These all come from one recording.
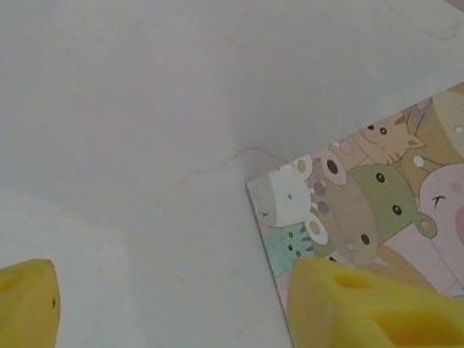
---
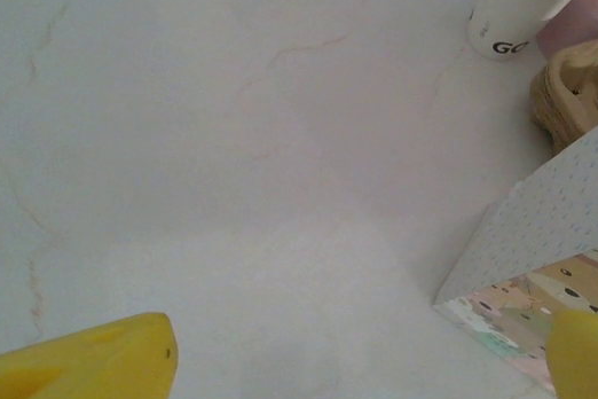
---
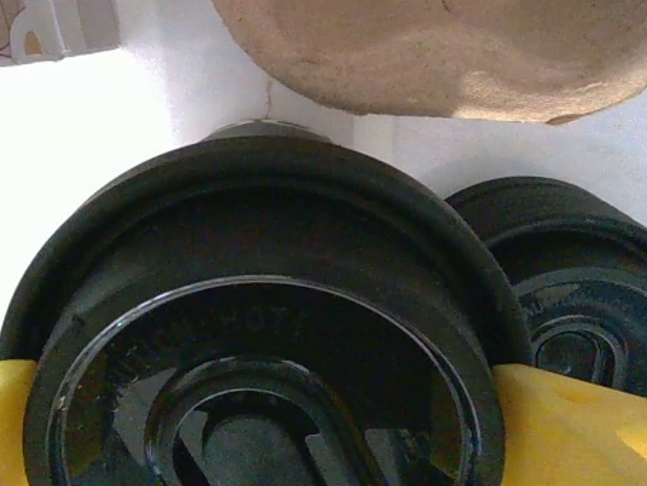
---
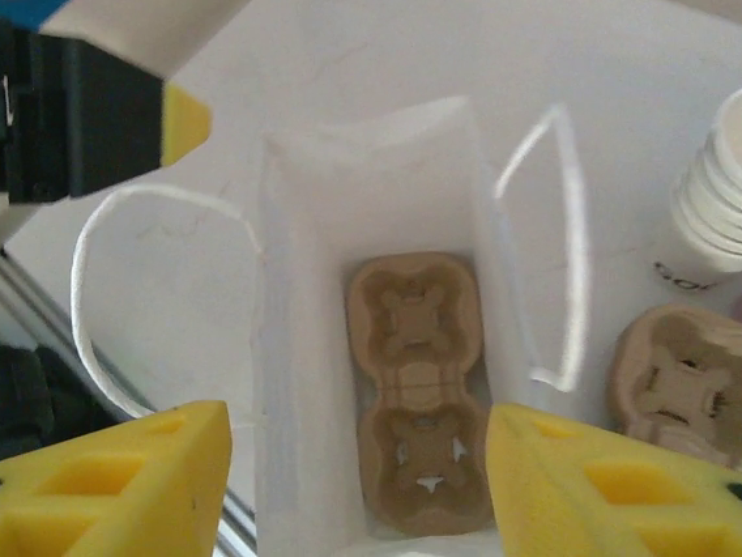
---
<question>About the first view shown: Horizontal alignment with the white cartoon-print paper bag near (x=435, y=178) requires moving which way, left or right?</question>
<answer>right</answer>
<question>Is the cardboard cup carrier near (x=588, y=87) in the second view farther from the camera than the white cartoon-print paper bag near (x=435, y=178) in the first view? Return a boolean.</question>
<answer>true</answer>
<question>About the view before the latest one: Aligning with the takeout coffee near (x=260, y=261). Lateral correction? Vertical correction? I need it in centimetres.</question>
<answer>0.1 centimeters left, 3.3 centimeters up</answer>
